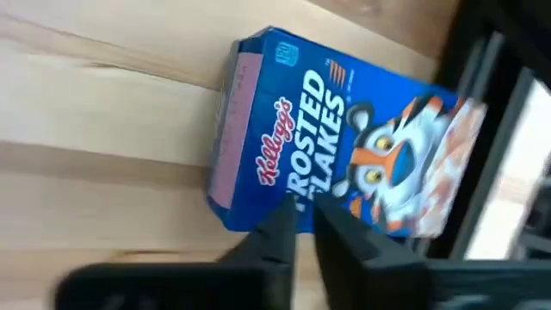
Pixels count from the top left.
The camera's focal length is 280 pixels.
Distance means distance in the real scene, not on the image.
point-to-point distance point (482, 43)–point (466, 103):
4 cm
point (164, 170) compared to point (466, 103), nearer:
point (164, 170)
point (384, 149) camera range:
13 cm
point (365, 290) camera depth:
6 cm
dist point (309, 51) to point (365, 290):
8 cm
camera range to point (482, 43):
16 cm
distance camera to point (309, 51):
10 cm
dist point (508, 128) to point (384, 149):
11 cm
